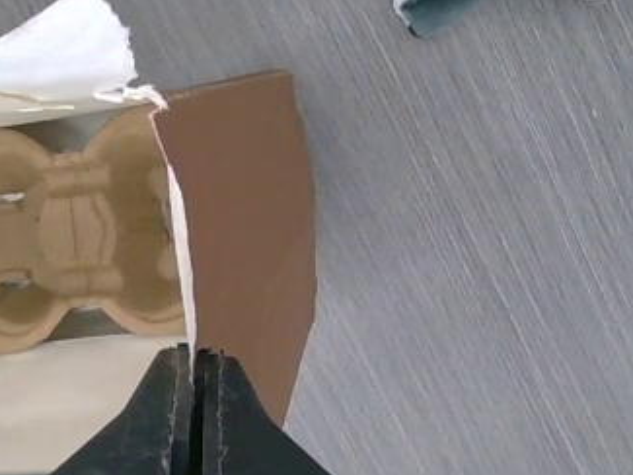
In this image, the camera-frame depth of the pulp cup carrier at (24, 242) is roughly 0.347 metres.
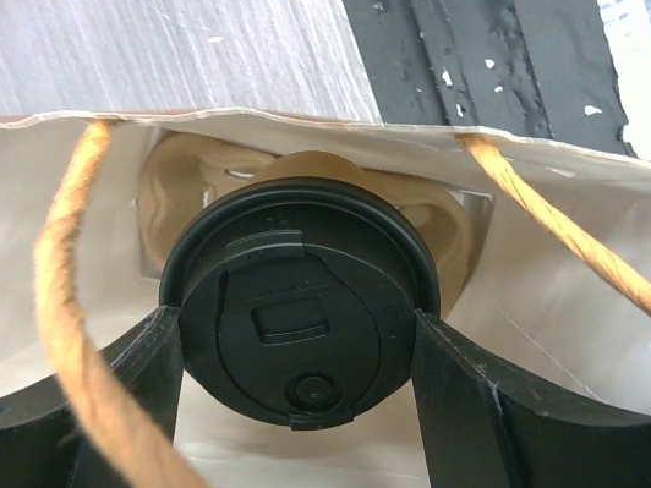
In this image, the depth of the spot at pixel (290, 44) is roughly 0.353 metres.
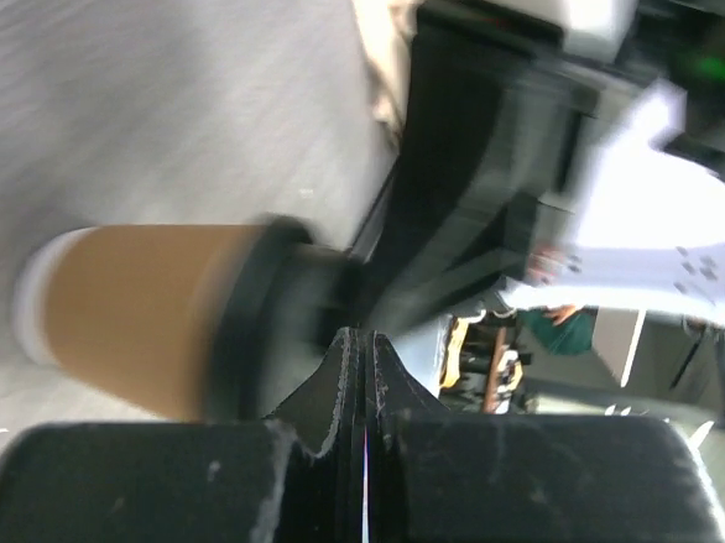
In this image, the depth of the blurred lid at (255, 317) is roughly 0.149 metres.
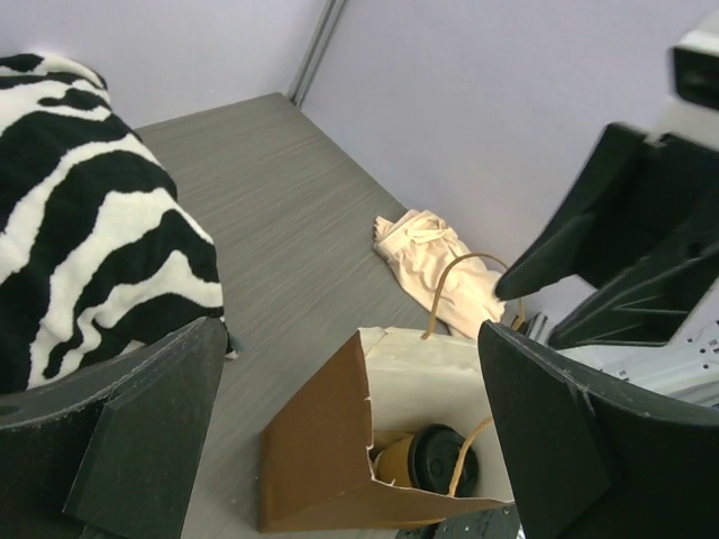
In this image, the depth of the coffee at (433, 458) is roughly 0.457 metres.
